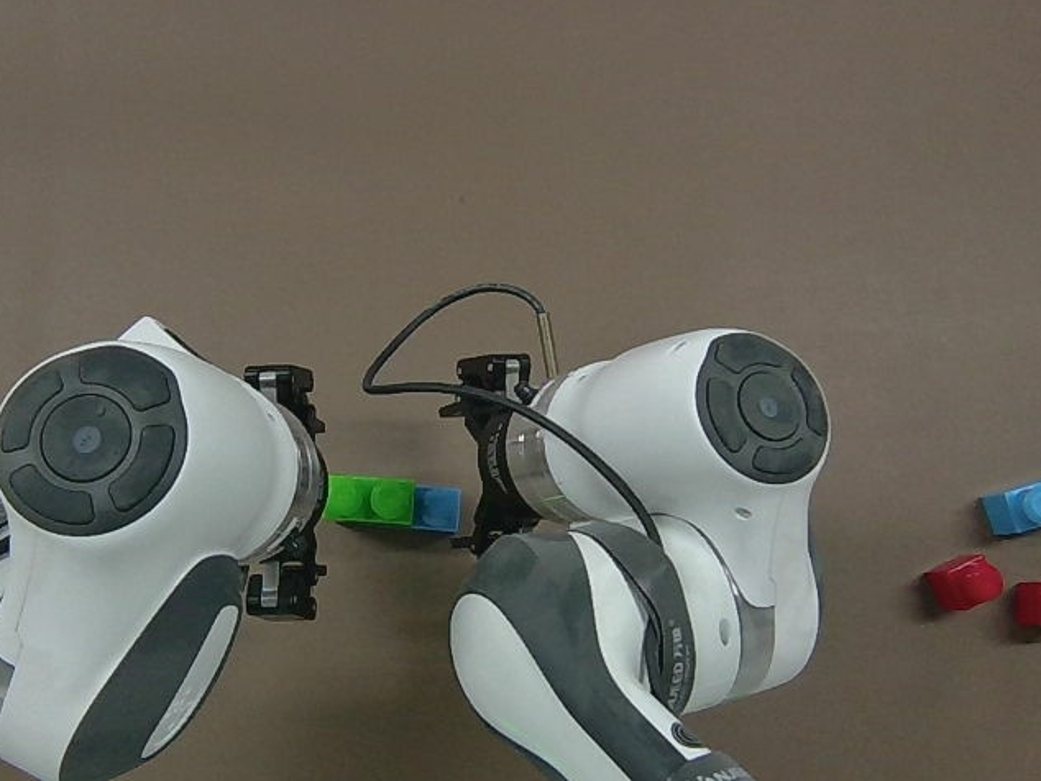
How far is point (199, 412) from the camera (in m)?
0.403
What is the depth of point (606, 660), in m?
0.465
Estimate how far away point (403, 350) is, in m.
0.873
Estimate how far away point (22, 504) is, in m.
0.387
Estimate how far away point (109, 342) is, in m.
0.411
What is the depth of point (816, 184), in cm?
88.1
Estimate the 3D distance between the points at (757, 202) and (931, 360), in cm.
18.1
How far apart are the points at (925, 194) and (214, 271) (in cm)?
55.9
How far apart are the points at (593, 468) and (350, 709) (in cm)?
37.2
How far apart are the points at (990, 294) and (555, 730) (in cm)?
60.0
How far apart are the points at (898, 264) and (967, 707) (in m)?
0.340
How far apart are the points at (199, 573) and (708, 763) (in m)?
0.207
